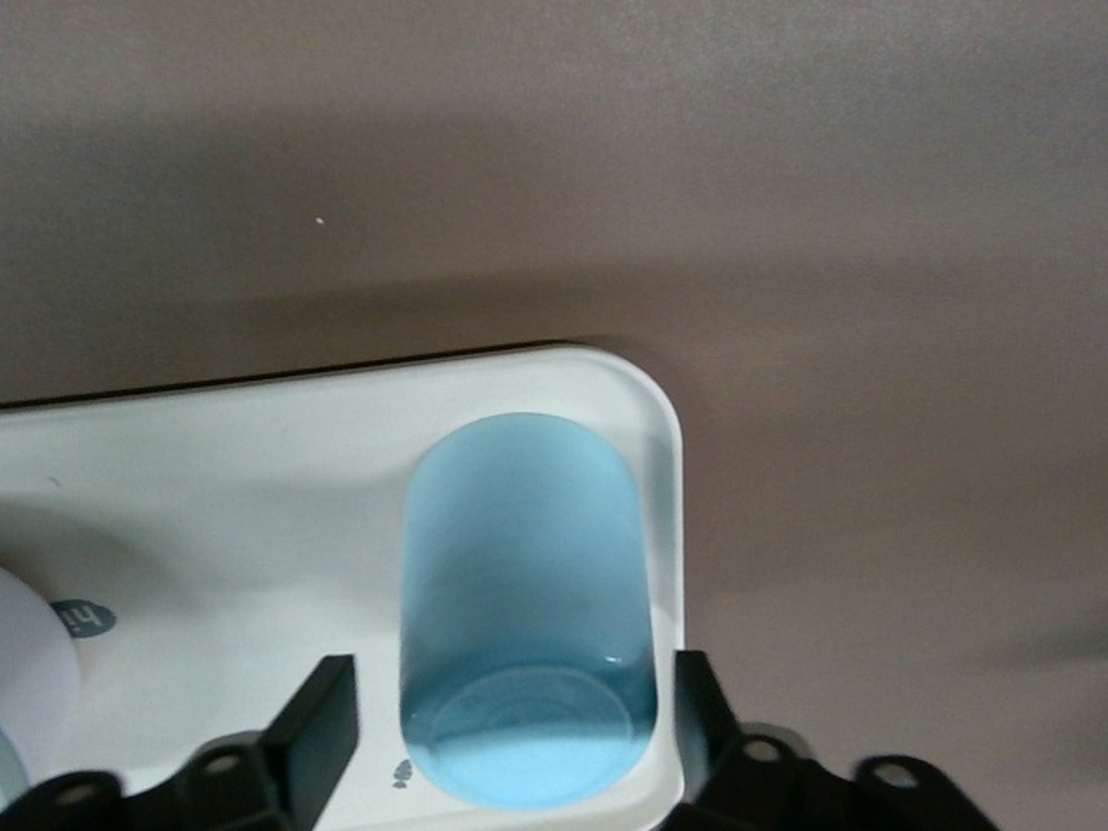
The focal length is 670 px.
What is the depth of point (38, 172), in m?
0.163
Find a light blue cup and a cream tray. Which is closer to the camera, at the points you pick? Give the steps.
Light blue cup: at (520, 606), depth ≈ 13.8 cm
Cream tray: at (224, 501), depth ≈ 20.4 cm
Depths: 13.8 < 20.4
Closer to the camera: light blue cup
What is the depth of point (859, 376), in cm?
20.7
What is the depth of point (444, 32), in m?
0.157
